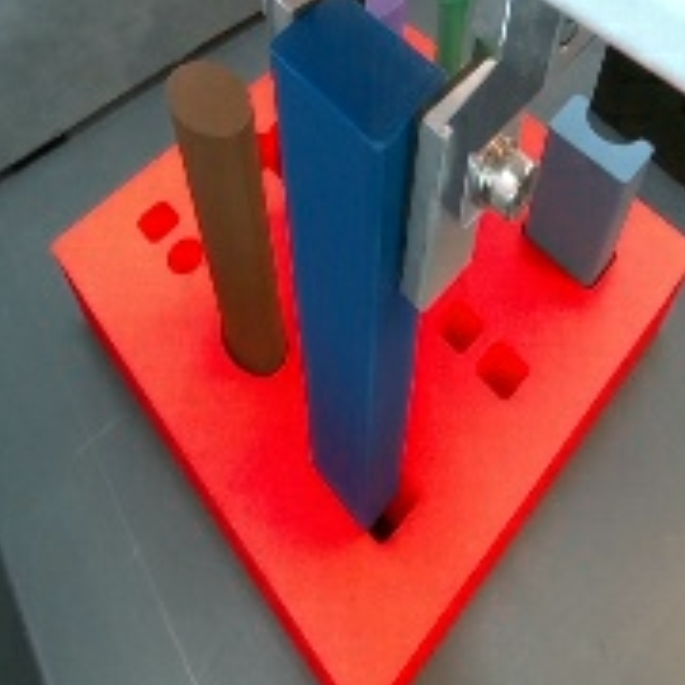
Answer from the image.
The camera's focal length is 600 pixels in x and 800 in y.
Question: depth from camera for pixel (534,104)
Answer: Roughly 414 millimetres.

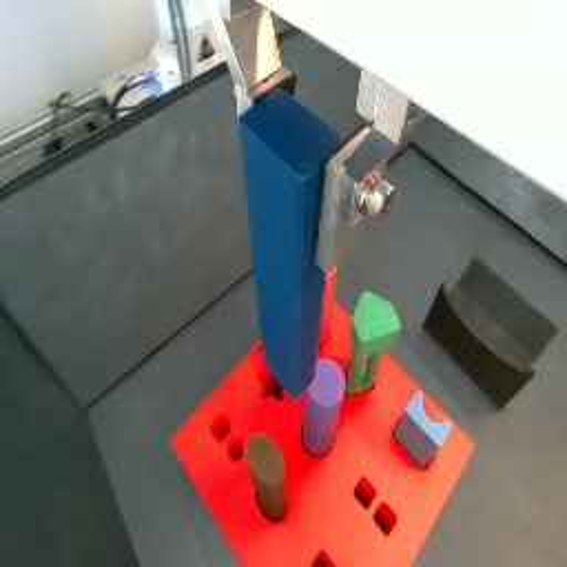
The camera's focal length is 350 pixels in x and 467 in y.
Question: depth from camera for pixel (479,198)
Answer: Roughly 587 millimetres.

